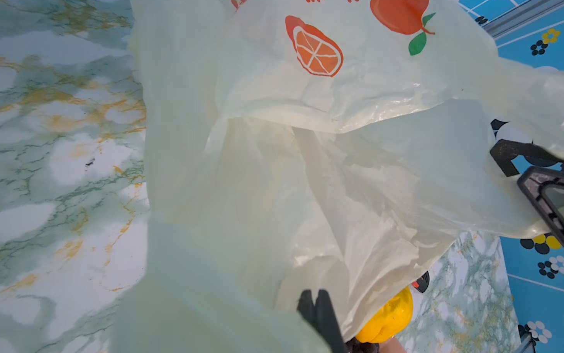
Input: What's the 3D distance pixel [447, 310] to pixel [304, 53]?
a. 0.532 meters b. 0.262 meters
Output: a
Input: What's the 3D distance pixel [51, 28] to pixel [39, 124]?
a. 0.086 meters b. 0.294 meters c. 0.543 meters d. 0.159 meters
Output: a
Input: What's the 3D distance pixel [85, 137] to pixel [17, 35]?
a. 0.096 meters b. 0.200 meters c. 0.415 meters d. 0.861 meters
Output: a
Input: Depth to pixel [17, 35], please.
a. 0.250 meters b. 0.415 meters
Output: a
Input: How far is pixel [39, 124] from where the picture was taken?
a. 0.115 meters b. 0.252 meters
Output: b
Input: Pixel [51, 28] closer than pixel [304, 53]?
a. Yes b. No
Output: b
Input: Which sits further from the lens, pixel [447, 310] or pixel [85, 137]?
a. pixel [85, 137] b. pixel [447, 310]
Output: b
